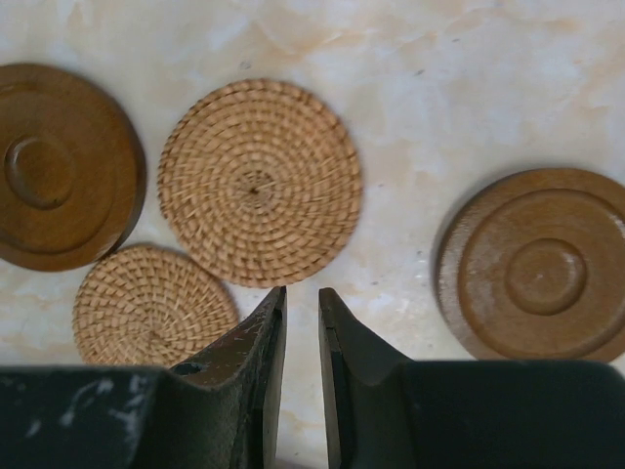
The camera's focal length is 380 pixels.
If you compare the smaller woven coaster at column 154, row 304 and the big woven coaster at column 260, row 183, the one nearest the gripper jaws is the big woven coaster.
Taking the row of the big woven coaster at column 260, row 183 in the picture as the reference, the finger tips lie below it.
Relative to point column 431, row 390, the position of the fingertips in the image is higher.
